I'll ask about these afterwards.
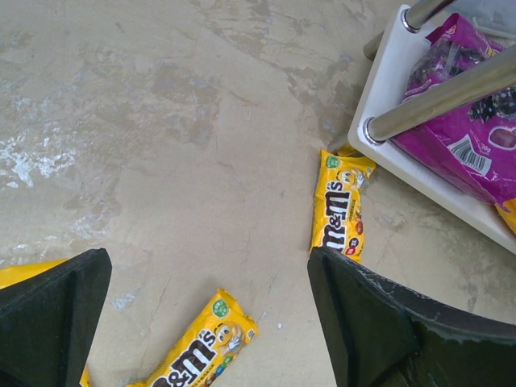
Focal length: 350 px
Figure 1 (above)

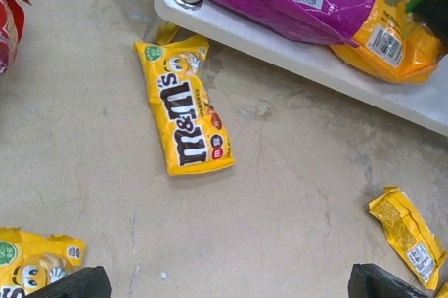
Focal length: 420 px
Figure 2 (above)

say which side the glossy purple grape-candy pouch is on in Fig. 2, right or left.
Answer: Right
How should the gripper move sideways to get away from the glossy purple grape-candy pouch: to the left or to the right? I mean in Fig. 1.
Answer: Left
